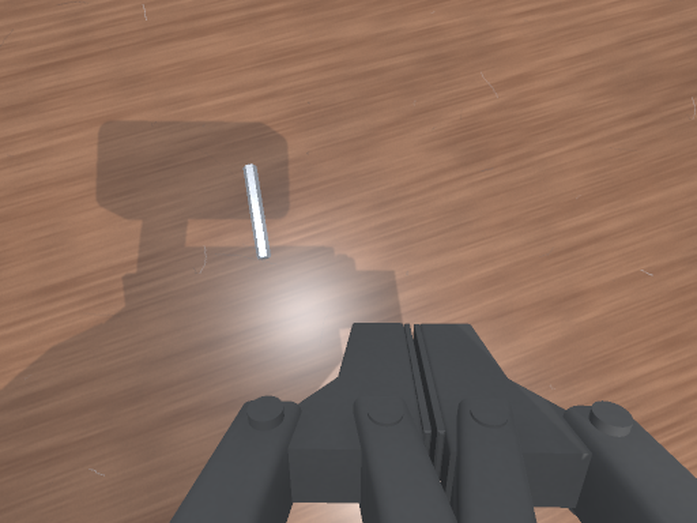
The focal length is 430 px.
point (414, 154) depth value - 19.1 centimetres
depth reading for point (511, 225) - 18.9 centimetres
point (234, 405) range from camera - 16.7 centimetres
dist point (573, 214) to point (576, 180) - 1.6 centimetres
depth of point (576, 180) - 19.5 centimetres
